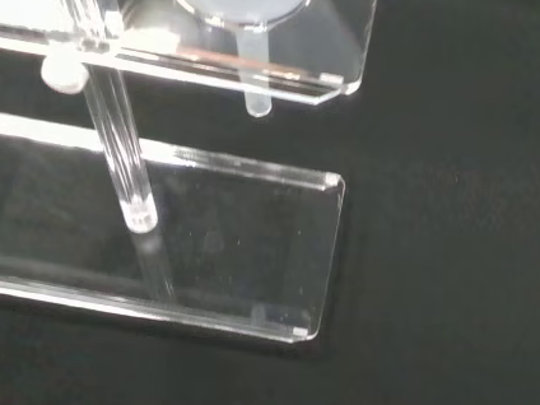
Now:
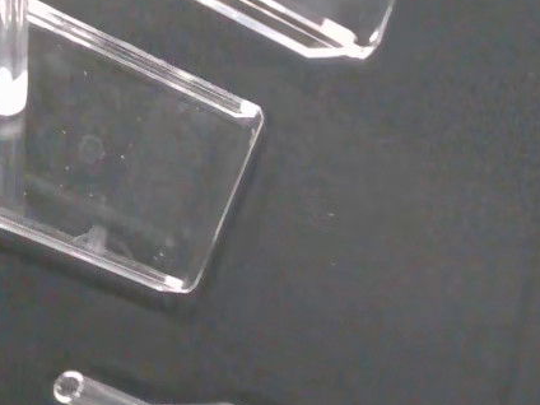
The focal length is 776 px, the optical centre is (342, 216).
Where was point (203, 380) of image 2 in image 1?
out of view
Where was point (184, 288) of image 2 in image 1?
[308, 335]
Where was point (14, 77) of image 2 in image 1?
[143, 198]
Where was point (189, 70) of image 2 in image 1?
[276, 162]
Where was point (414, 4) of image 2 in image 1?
[456, 58]
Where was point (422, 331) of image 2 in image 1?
[529, 333]
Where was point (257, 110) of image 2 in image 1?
[339, 178]
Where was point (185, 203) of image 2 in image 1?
[296, 267]
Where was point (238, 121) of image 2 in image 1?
[325, 191]
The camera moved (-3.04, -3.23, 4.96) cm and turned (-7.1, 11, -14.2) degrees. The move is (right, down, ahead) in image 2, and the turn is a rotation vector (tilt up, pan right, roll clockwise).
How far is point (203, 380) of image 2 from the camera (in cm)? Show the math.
Match in image 1: out of view, so can't triangulate
Depth by eye: about 31.8 cm
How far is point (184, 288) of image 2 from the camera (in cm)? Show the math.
Match in image 1: (308, 335)
Lens distortion: small
With the camera's turn undone = (308, 335) rotated by (7.1, -11, 14.2) degrees = (141, 210)
Disparity in y = 210 - 288 = -78 px
Pixels from centre = 210 - 216 = -6 px
Depth = (focal length * move down - pixels from centre * move ahead) / disparity = (776 * (-3.23) - (-6) * 4.96) / (-78) = (-2506.48 - (-29.76)) / (-78) = -2476.72 / (-78) = 31.8 cm
